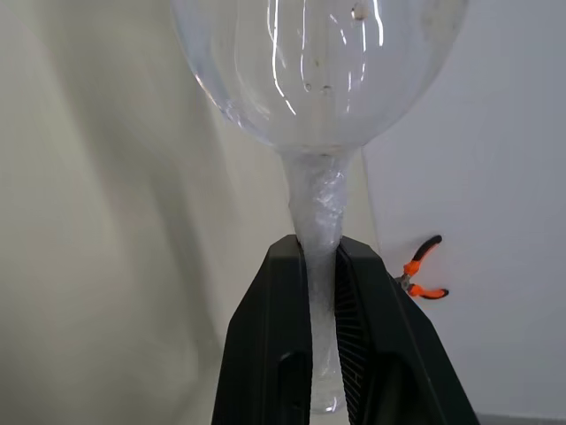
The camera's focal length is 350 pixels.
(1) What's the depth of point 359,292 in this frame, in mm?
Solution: That's 68 millimeters.
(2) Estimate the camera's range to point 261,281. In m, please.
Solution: Roughly 0.072 meters from the viewpoint.
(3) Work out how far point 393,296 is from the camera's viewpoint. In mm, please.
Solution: That's 67 millimeters.
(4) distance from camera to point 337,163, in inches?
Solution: Maybe 3.3 inches.
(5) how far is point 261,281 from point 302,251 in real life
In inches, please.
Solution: Close to 0.6 inches.
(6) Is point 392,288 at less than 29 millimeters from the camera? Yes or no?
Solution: No.
